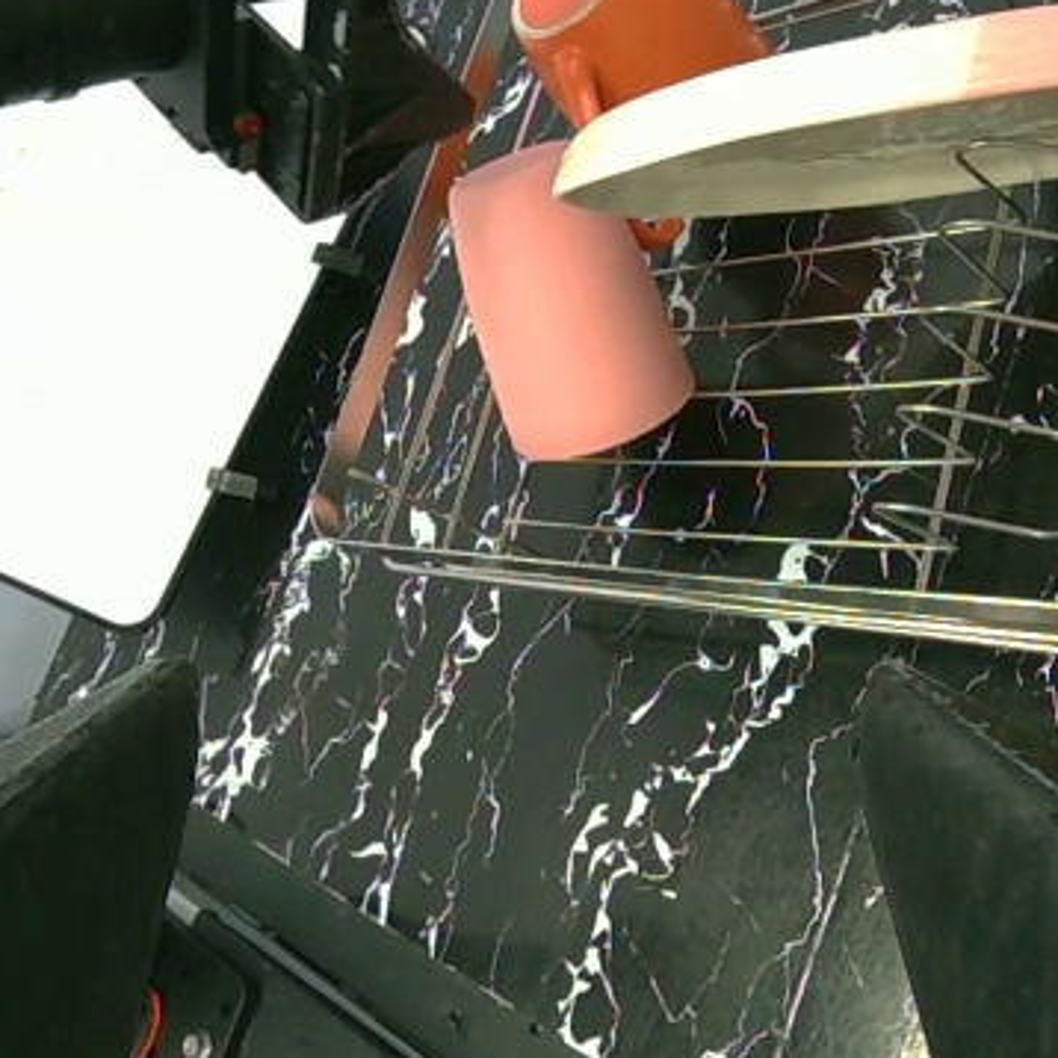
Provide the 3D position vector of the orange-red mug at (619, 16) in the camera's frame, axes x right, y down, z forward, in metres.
[0.033, -0.192, 0.424]
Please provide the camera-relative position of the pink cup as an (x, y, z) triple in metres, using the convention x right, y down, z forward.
[0.021, -0.065, 0.426]
